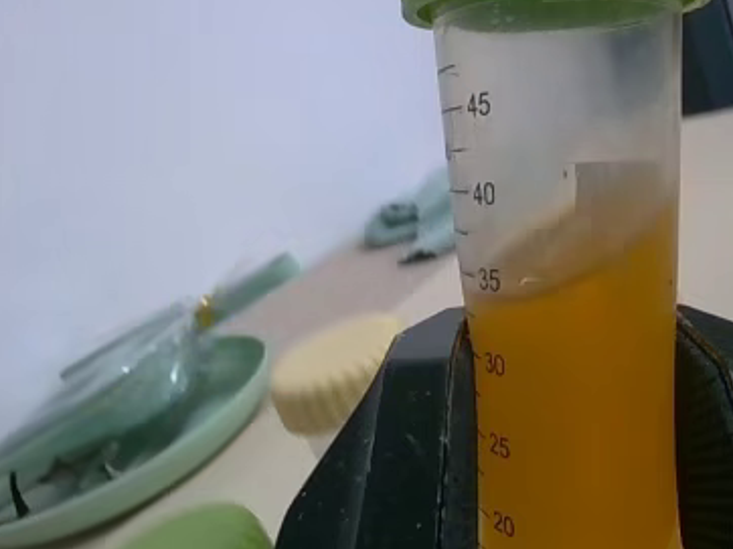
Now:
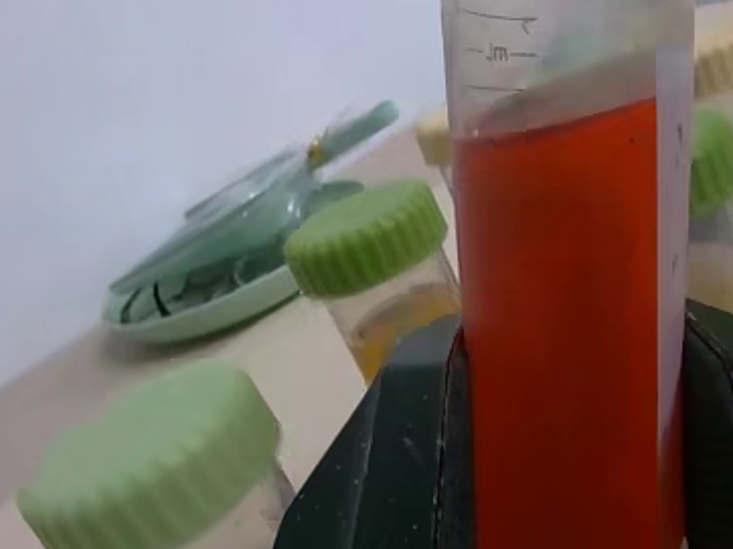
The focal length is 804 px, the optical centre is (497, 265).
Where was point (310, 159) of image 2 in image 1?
[198, 321]
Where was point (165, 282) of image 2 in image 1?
[24, 469]
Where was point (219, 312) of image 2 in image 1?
[84, 511]
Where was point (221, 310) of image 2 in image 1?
[87, 509]
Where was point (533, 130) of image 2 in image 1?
moved
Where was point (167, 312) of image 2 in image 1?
[24, 509]
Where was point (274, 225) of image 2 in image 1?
[153, 401]
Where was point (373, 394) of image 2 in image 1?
on the gripper
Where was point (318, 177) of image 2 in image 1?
[209, 340]
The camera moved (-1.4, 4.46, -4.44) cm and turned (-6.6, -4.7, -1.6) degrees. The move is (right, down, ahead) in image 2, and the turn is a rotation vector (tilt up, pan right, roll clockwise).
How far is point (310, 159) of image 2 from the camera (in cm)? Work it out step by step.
Same point in image 1: (198, 321)
Lens distortion: small
With the camera's turn undone = (198, 321) rotated by (6.6, 4.7, 1.6) degrees = (271, 221)
Shift in y = 221 - 159 = 62 px
Pixels from centre = 221 - 265 = -44 px
Depth = (focal length * move down - pixels from centre * move ahead) / shift = (804 * 4.46 - (-44) * (-4.44)) / 62 = (3585.84 - 195.36) / 62 = 3390.48 / 62 = 54.7 cm
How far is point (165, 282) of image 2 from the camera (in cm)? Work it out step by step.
Same point in image 1: (24, 469)
Lens distortion: too large to triangulate
Depth ≈ 52.0 cm
